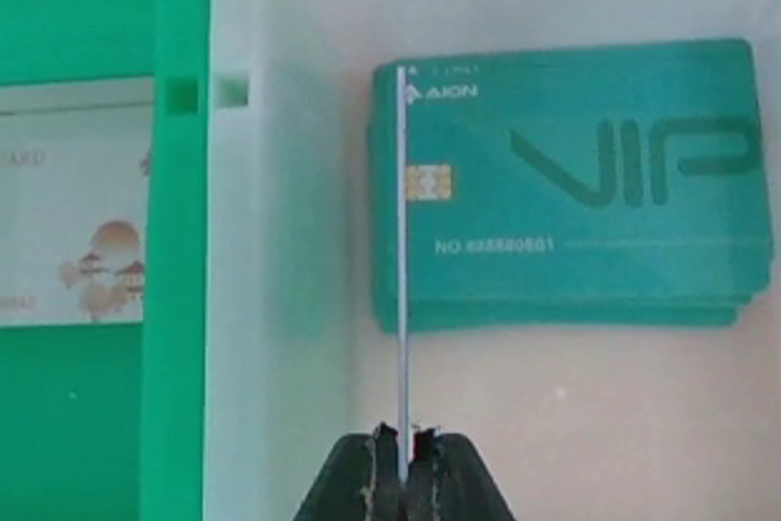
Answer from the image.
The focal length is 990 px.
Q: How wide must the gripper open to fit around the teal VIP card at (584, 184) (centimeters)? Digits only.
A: 6.2
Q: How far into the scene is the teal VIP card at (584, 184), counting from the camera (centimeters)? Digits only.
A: 22.5
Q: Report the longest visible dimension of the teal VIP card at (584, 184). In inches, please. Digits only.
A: 3.5
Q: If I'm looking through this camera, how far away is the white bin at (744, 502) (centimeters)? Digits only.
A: 21.8
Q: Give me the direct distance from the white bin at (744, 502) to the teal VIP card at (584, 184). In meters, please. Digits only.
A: 0.079
